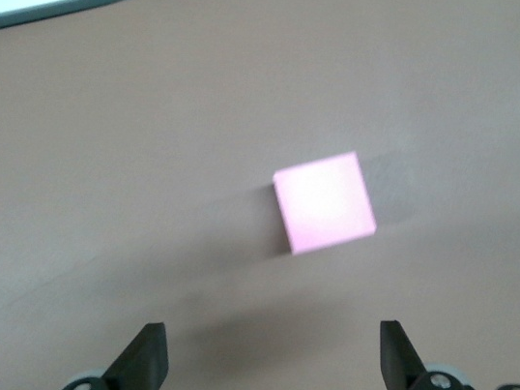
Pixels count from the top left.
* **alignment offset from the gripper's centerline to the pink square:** right: 2.9 centimetres, then up: 4.1 centimetres
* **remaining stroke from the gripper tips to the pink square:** 11.0 centimetres
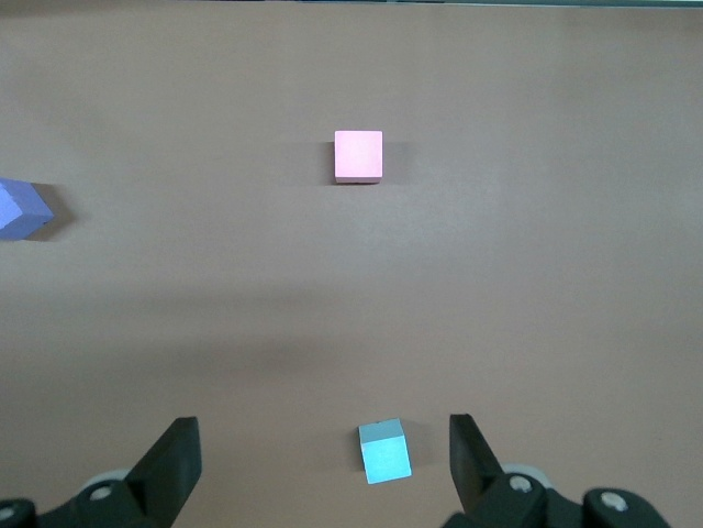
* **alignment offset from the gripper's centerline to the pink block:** right: 1.9 centimetres, then up: 16.7 centimetres
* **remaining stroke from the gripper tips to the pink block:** 41.2 centimetres
